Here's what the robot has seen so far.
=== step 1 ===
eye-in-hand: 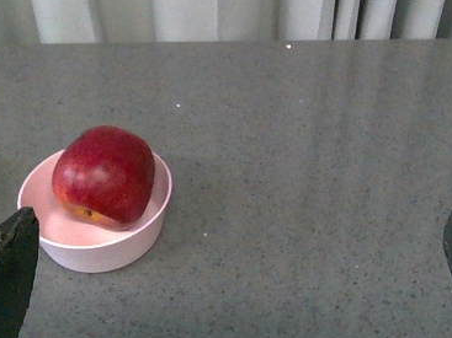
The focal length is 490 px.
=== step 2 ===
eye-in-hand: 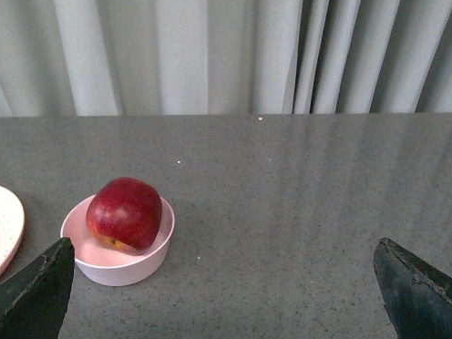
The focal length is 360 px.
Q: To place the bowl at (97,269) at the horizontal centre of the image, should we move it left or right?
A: right
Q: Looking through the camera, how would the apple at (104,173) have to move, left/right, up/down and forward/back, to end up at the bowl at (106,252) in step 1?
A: right 0.3 centimeters, down 5.6 centimeters and back 0.9 centimeters
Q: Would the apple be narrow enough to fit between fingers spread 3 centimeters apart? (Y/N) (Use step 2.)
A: N
